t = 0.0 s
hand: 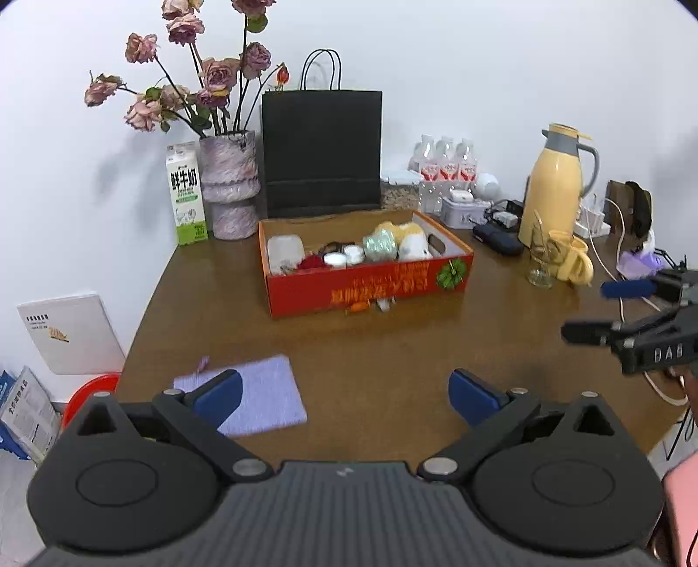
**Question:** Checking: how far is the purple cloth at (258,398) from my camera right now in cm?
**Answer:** 33.0 centimeters.

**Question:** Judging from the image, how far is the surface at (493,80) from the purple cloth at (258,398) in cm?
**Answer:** 95.9 centimeters.

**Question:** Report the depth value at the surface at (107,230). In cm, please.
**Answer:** 71.1 centimeters.

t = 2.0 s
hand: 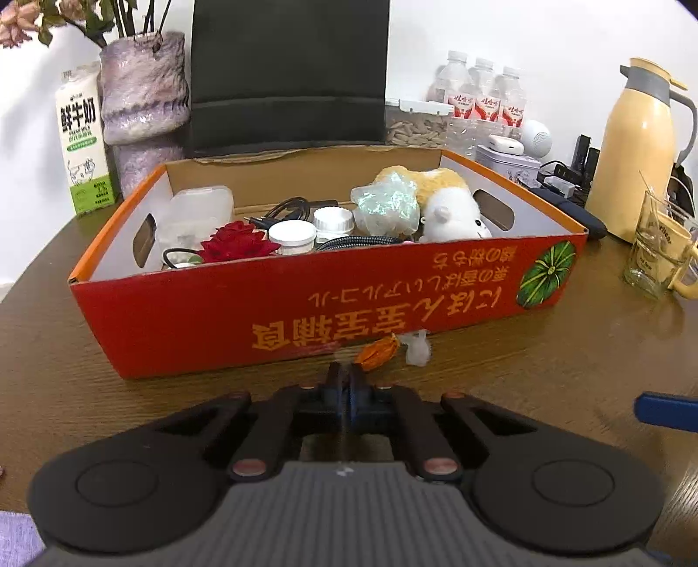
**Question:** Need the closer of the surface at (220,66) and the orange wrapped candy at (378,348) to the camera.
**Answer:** The orange wrapped candy at (378,348).

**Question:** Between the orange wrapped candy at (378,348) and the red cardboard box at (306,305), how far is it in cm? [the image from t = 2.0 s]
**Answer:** 4.8 centimeters.

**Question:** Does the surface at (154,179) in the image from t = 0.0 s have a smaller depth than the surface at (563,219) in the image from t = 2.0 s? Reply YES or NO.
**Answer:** NO.

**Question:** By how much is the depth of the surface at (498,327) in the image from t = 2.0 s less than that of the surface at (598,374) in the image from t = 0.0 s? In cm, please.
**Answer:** 14.2 centimeters.

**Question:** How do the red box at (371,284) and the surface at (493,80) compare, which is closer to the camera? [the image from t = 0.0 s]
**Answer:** The red box at (371,284).

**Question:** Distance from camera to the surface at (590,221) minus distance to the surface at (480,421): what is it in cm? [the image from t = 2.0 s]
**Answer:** 26.7 centimeters.

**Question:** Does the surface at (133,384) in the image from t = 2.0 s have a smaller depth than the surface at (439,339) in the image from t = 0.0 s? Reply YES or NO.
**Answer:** YES.

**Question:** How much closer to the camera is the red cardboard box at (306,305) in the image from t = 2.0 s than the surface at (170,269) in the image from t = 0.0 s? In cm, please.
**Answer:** 43.8 centimeters.

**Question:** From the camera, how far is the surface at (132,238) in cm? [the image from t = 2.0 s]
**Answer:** 19.2 centimeters.

